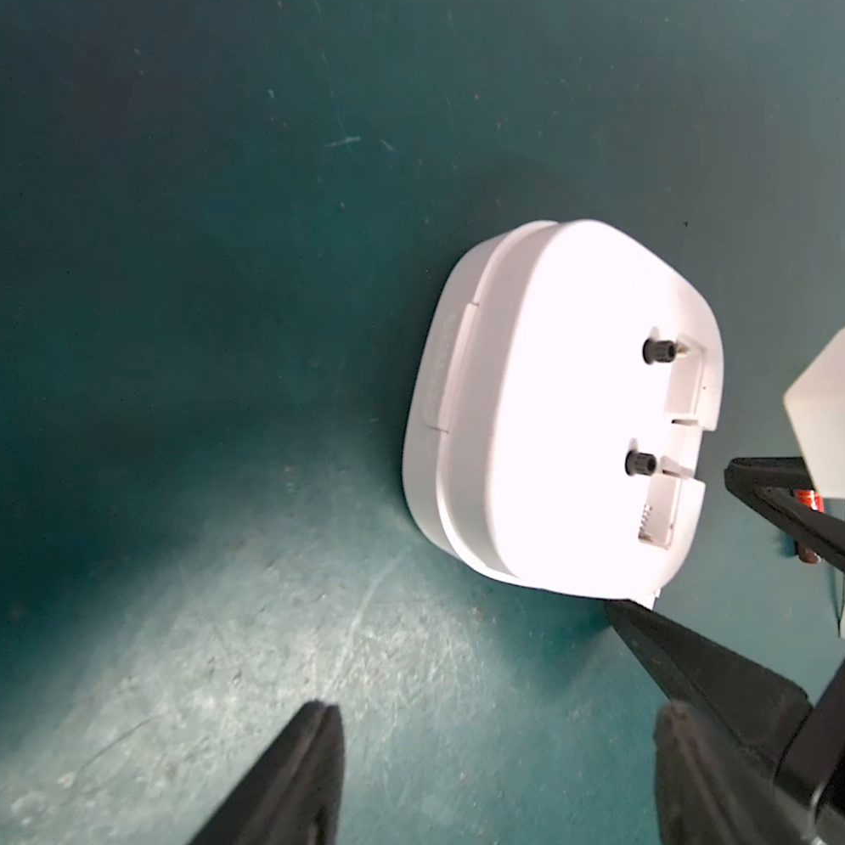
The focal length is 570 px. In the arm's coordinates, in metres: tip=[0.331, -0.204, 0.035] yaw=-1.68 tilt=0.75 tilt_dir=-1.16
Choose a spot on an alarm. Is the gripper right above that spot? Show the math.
Alarm: at (539, 415)
Going straight down, the gripper lands at: (358, 615)
Gap right in the image: about 0.032 m
Gap up in the image: about 0.047 m
Image right, in the arm's axes = (cos(yaw), sin(yaw)) = (cos(-1.68), sin(-1.68)) = (-0.109, -0.994)
Image up, in the arm's axes = (-sin(yaw), cos(yaw)) = (0.994, -0.109)
Move = gap right * image right + gap up * image up = 0.032 * (-0.109, -0.994) + 0.047 * (0.994, -0.109) = (0.043, -0.037) m
Target = tip + move = (0.331, -0.204) + (0.043, -0.037) = (0.374, -0.241) m
Distance to move = sqrt(0.043^2 + (-0.037)^2) = 0.057 m
Lined up (within 0.02 m)? 0.057 >= 0.02, so no
